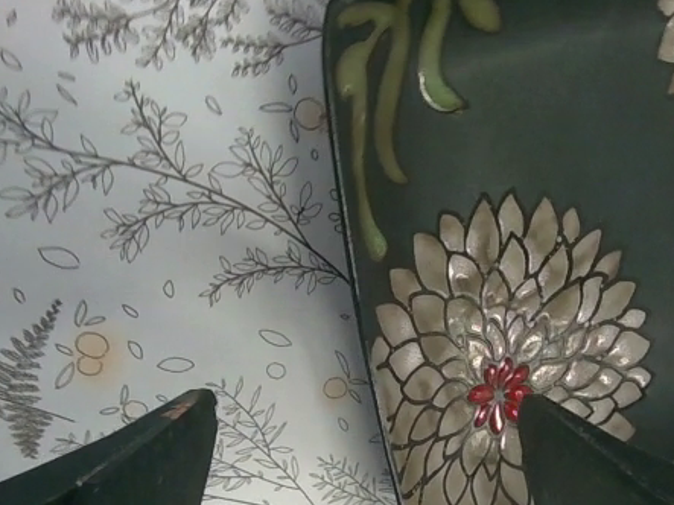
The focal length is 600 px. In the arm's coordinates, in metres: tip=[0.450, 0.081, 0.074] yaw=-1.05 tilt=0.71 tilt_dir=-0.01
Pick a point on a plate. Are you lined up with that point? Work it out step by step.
Plate: pixel (584, 149)
Spot straight below the gripper: (301, 345)
Offset right in the picture ≈ 0.097 m
Offset up in the picture ≈ 0.063 m
Picture right, in the arm's axes = (cos(yaw), sin(yaw)) = (cos(-1.05), sin(-1.05)) = (0.498, -0.867)
Picture up, in the arm's axes = (-sin(yaw), cos(yaw)) = (0.867, 0.498)
Move = offset right · picture right + offset up · picture up = 0.097 · (0.498, -0.867) + 0.063 · (0.867, 0.498) = (0.103, -0.053) m
Goal = tip + move = (0.450, 0.081) + (0.103, -0.053) = (0.553, 0.028) m
Distance to move = √(0.103² + (-0.053)²) = 0.116 m
Lined up (within 0.02 m)? 0.116 ≥ 0.02, so no
